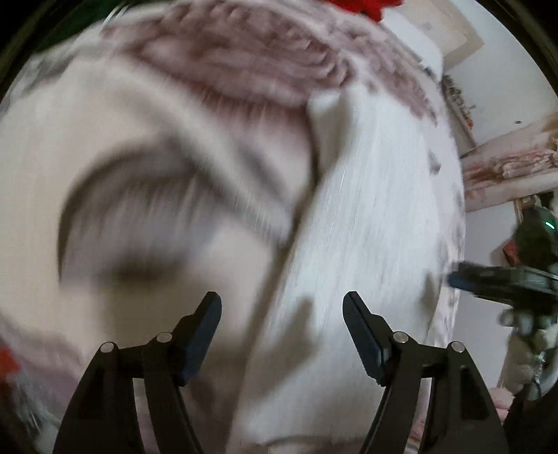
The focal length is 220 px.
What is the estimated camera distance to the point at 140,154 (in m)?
0.150

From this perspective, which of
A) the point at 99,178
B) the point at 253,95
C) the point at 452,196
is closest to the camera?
the point at 99,178

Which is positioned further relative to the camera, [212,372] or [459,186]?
[459,186]

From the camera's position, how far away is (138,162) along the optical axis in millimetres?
150

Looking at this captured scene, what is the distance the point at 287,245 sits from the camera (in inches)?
8.05

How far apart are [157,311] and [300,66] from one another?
14.25 inches

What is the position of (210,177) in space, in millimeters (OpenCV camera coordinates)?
(-62, -55, 180)

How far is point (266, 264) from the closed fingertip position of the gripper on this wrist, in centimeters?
6.8

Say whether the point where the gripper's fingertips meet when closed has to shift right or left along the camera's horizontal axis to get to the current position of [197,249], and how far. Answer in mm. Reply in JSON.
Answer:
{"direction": "left", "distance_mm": 69}

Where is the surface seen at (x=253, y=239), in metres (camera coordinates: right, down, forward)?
(-0.024, -0.001, 0.194)

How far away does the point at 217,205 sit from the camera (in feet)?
0.596

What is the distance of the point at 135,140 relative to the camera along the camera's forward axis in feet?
0.483

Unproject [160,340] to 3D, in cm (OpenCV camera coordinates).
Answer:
(-4.8, 4.0, 7.0)

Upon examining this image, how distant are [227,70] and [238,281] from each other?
24.1 cm

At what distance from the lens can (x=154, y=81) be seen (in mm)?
150

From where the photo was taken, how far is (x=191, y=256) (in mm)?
168

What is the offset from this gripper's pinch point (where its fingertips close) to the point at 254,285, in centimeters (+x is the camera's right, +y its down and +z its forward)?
(-2.4, 0.6, 5.8)

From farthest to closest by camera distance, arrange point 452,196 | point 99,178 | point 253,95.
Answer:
point 452,196 → point 253,95 → point 99,178

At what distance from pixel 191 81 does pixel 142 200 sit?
143mm

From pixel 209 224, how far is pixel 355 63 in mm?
462

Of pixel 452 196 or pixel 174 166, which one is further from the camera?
pixel 452 196

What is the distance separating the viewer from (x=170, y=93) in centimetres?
16.1

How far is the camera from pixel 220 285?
17.6cm

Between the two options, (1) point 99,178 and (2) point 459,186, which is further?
(2) point 459,186

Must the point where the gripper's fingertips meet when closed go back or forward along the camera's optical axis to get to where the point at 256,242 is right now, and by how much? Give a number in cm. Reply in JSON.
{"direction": "forward", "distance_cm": 6.4}

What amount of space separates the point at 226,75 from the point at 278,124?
90 millimetres

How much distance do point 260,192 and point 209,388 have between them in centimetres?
18.5
